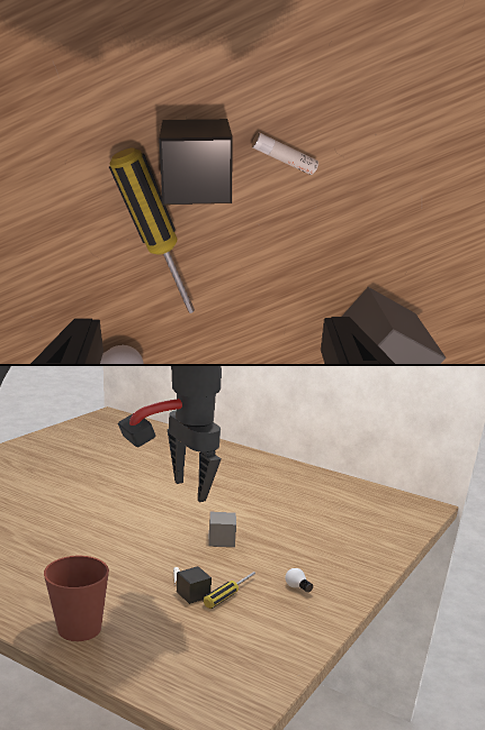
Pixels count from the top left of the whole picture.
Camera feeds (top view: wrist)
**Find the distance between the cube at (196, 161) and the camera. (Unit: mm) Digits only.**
262

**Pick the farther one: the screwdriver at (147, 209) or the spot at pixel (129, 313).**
spot at pixel (129, 313)

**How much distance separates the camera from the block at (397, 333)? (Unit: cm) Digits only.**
31.4

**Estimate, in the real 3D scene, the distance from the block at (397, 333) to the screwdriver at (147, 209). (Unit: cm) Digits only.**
18.2

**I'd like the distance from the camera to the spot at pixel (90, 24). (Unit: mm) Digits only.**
266

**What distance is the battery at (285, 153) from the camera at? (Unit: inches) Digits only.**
11.7

